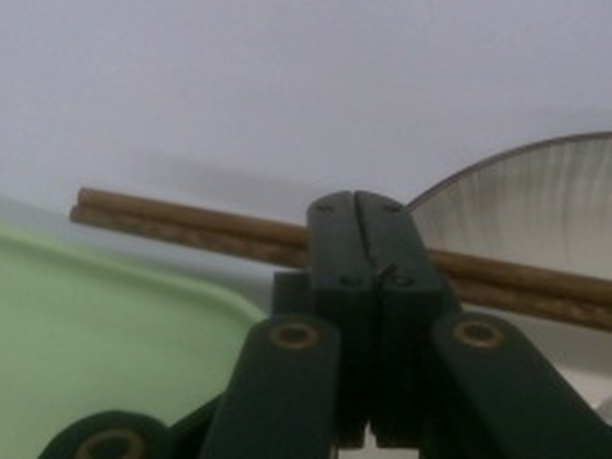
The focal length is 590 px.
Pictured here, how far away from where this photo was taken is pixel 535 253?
0.151 metres

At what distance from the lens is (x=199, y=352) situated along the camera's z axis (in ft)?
0.544

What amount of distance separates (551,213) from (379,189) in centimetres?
4.5

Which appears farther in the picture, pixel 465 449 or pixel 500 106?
pixel 500 106

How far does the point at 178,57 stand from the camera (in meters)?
0.179

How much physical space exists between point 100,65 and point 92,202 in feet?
0.160

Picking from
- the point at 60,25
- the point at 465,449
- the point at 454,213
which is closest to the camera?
the point at 465,449

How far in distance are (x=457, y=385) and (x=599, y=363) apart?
0.294 feet

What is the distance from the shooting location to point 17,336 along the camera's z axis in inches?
6.58

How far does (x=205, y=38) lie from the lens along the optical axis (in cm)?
18.0

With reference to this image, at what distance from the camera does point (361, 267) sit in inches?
3.28

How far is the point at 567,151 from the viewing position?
0.485ft

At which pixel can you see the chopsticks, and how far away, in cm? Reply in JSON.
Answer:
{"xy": [175, 224], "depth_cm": 15.6}

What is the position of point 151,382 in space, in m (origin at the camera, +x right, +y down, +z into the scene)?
(-0.043, 0.042, 0.164)

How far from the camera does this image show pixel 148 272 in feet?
0.545

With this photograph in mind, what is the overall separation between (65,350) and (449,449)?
0.426ft

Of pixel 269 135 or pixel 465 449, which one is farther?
pixel 269 135

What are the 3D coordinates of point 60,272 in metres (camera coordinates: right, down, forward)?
(-0.072, 0.012, 0.171)
